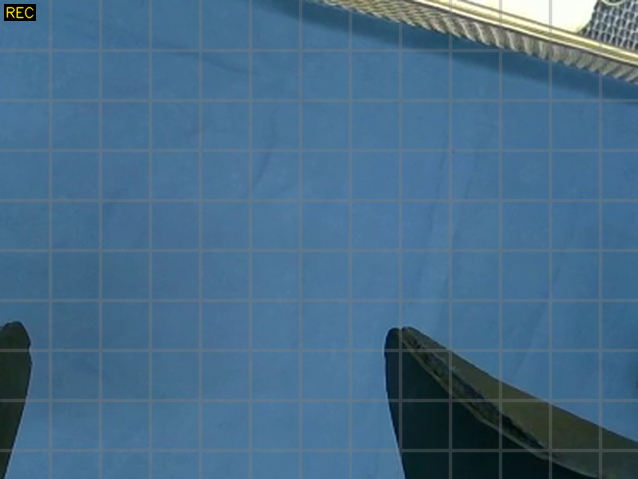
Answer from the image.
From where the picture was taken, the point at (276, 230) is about 352 mm away.
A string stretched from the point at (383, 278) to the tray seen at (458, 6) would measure 153 mm.
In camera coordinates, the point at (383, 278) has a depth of 390 mm.
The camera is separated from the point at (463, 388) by 108 mm.
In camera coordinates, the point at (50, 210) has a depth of 294 mm.
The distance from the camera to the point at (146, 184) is 314 mm.
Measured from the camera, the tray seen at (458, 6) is 301 mm away.
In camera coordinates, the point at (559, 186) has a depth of 442 mm.
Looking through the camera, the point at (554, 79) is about 426 mm away.
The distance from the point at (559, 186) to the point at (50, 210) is 309 mm.
